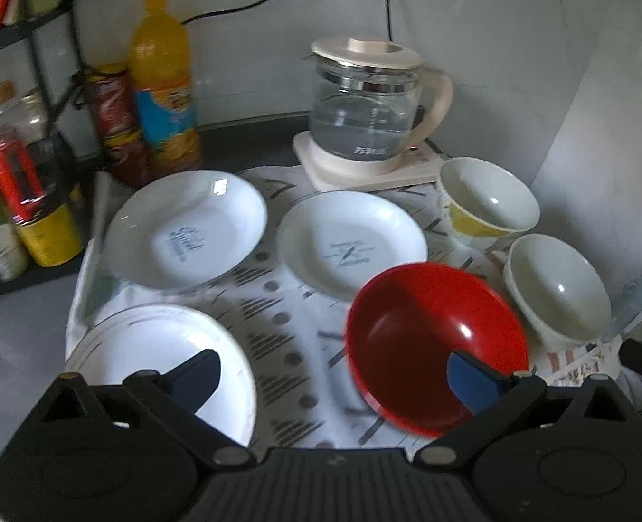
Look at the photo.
Input: Depth estimate for the white bowl at (557, 293), please.
Output: ~14.5 in
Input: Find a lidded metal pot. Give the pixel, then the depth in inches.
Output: There isn't a lidded metal pot in this view.
Input: Would you say the surface at (403, 135) or the orange drink bottle at (163, 84) is farther from the camera?
Output: the surface at (403, 135)
Input: What is the depth value of the red bowl at (434, 340)?
Output: ~12.9 in
Input: Does the surface at (158, 517) or the yellow-banded bowl at (488, 203) sit farther from the camera?
Output: the yellow-banded bowl at (488, 203)
